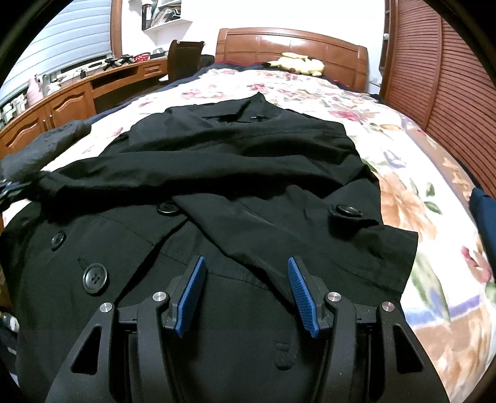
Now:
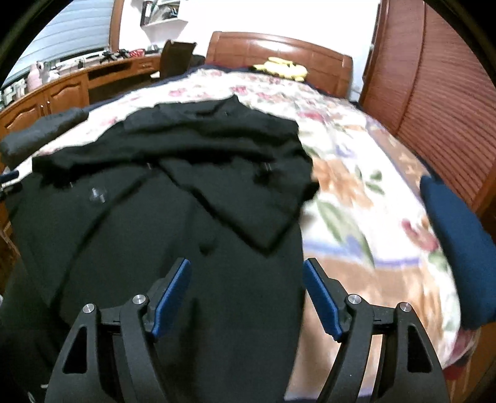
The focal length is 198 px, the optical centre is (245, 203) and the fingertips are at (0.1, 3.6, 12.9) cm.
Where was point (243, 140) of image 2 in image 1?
[295, 158]
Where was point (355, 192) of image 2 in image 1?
[420, 219]
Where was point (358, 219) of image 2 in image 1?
[429, 257]
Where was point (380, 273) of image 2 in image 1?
[453, 326]
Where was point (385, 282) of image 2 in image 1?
[456, 336]
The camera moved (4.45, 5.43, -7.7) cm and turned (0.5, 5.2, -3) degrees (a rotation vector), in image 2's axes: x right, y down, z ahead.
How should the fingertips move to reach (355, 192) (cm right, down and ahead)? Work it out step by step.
In image 1: (420, 219)
Lens distortion: too large to triangulate
Estimated depth ≈ 28.3 cm
Right of the camera ≈ 17.6 cm
Down from the camera ≈ -1.7 cm
Offset = (right, down, depth) - fingertips = (17.6, -1.7, 28.3) - (0.1, 3.6, 12.9) = (17.5, -5.3, 15.4) cm
Between the fingers? no
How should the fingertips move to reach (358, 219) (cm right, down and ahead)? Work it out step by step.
In image 1: (429, 257)
Lens distortion: too large to triangulate
Estimated depth ≈ 22.8 cm
Right of the camera ≈ 14.7 cm
Down from the camera ≈ 2.1 cm
Offset = (right, down, depth) - fingertips = (14.7, 2.1, 22.8) - (0.1, 3.6, 12.9) = (14.6, -1.5, 9.9) cm
Between the fingers? no
